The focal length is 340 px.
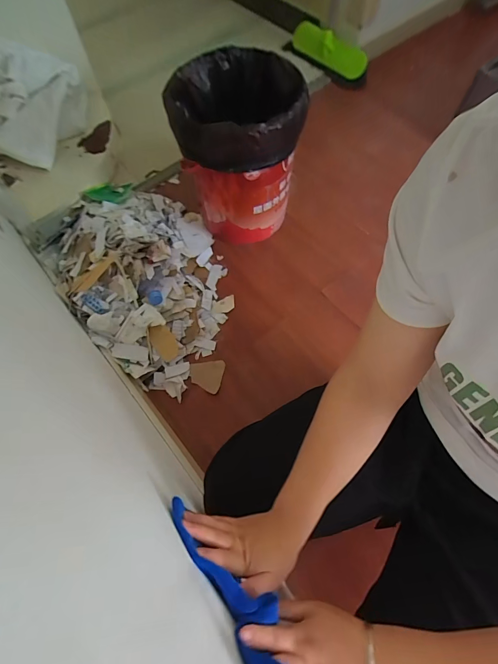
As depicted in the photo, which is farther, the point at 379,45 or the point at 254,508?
the point at 379,45

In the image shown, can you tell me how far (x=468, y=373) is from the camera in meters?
0.28

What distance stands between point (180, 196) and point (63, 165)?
14.23 inches

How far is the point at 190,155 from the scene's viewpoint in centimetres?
73.2

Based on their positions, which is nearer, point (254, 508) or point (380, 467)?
point (380, 467)

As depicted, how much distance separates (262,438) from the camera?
57.9 cm

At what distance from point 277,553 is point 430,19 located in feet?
7.27

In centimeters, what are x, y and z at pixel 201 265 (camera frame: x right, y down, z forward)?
(-13.7, -19.3, 98.5)

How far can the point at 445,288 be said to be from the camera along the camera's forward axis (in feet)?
0.81

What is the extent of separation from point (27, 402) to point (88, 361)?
17.8cm

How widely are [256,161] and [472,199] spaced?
2.029 feet

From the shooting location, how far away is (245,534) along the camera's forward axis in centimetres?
43.3

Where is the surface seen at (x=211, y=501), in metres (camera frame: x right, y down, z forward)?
(-0.060, 0.269, 0.540)

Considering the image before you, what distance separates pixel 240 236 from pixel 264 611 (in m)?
0.85

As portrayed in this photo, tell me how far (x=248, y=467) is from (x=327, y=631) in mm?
243

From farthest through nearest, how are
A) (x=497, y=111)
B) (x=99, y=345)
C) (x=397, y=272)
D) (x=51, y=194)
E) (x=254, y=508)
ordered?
(x=51, y=194), (x=99, y=345), (x=254, y=508), (x=397, y=272), (x=497, y=111)

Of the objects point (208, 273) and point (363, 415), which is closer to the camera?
point (363, 415)

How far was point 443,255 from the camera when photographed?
23.7 centimetres

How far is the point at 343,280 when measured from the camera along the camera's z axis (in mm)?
951

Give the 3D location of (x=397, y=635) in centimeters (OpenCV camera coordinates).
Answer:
(14.9, 30.4, 34.0)

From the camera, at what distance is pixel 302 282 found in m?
0.96

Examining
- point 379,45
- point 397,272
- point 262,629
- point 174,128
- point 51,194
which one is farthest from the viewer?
point 379,45

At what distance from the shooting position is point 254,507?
54.4 centimetres
